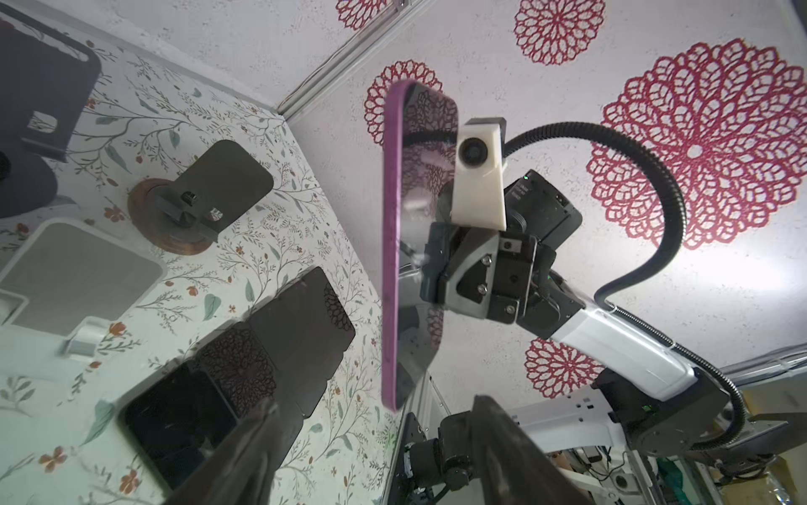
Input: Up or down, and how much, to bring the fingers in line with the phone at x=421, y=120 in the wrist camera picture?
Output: 8.0 centimetres up.
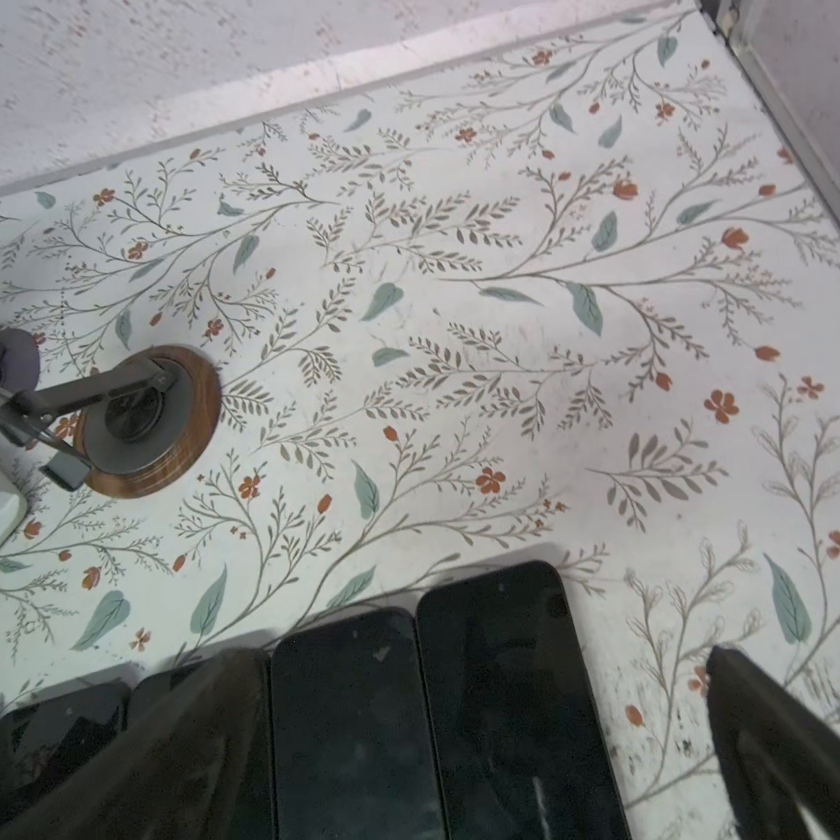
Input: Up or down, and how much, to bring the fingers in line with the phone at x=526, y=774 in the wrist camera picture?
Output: 12.5 centimetres down.
